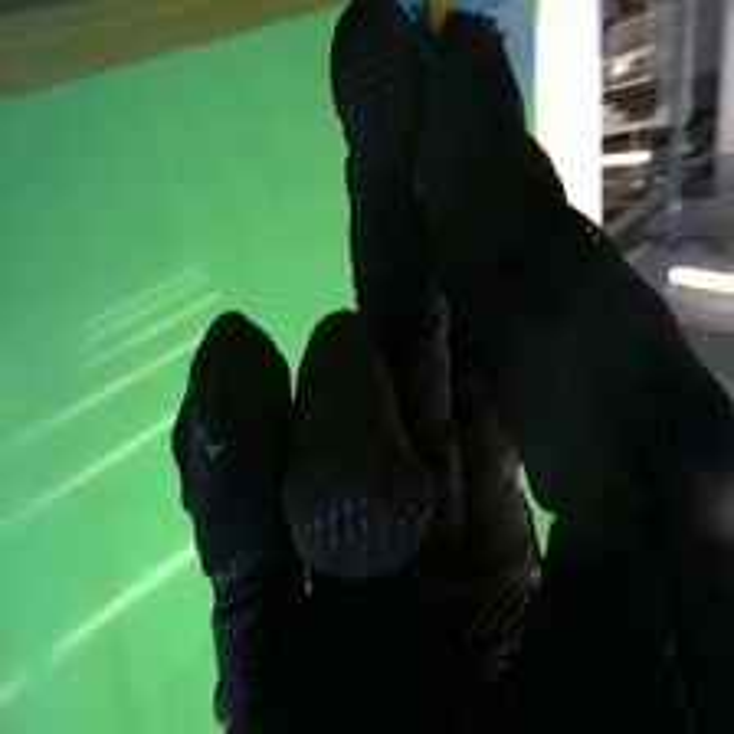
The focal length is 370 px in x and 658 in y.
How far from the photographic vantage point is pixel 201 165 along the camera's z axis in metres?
0.641

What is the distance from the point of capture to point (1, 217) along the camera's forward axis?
53.8 centimetres

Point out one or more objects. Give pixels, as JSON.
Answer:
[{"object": "light blue flower", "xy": [519, 37]}]
